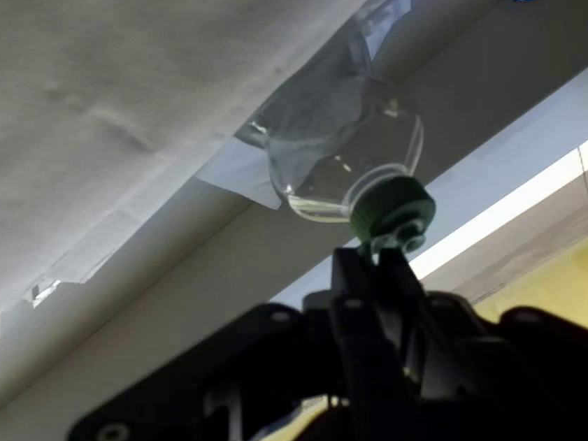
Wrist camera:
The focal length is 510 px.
Compute the depth of the green cap near (390, 209) in camera coordinates. No need to be exact.
Estimated at 18 cm.
Is distance camera to the surface at (3, 173) smaller than 7 cm? Write 1 for yes and 0 for no.
0
Of the surface at (570, 145) and the surface at (95, 12), which sits deeper in the scene?
The surface at (570, 145) is farther.
Give me the range from the camera to the surface at (461, 217). No need to be exact.
It's about 47 cm away.
